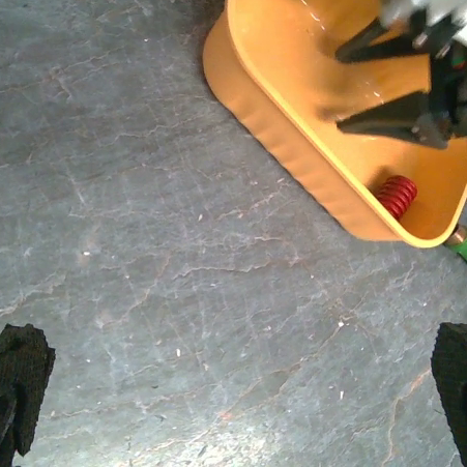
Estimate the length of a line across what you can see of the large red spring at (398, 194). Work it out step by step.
Actual size ≈ 3.0 cm
Edge pixels: (385, 181), (409, 205)
Size in pixels = √((409 − 385)² + (205 − 181)²) = 34 px
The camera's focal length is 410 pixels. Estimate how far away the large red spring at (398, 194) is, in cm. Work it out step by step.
Distance from the camera = focal length × actual size ÷ size in pixels = 410 × 3.0 ÷ 34 = 36.2 cm
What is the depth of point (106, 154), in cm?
26.0
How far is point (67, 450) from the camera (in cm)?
22.5
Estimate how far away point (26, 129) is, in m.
0.238
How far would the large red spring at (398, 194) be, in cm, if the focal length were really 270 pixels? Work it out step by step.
Distance from the camera = focal length × actual size ÷ size in pixels = 270 × 3.0 ÷ 34 = 23.8 cm
